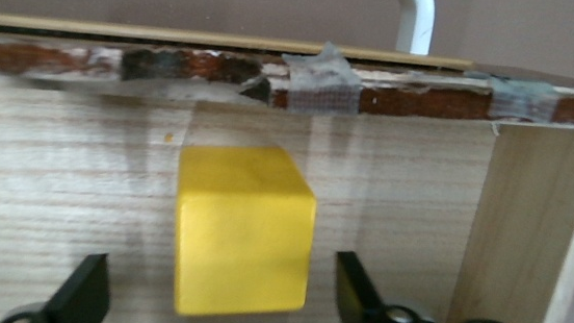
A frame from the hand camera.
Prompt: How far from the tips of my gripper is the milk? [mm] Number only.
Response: not in the image

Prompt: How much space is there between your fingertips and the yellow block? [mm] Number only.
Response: 41

